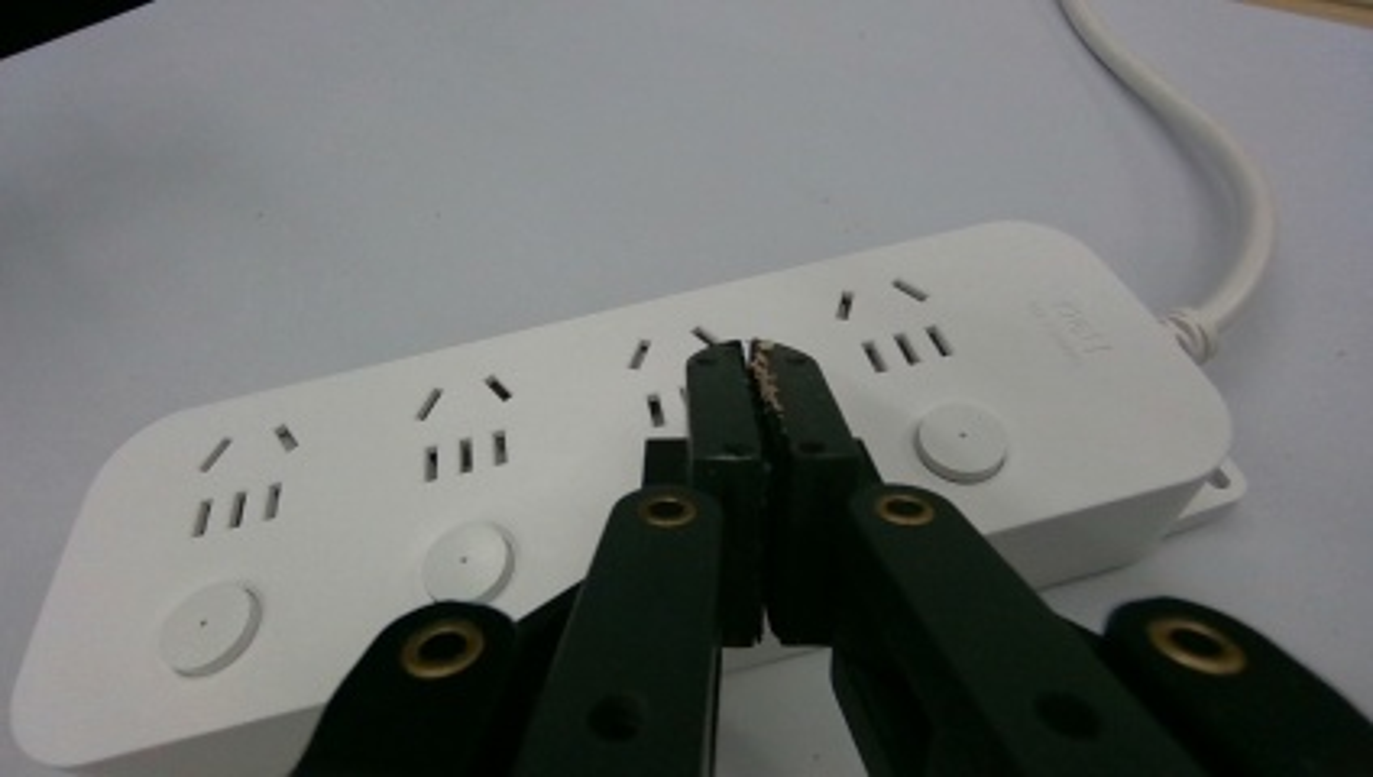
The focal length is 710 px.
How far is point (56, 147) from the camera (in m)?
0.299
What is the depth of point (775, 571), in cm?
8.0
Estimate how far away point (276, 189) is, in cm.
25.6
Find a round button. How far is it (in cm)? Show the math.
Position in the image: (960, 435)
Edges: (918, 443), (1005, 443)
Size in the image = 1005 - 918 = 87 px
Physical size ~ 1.4 cm
Distance = focal length * physical size / size in the image = 710 * 1.4 / 87 = 11.4 cm
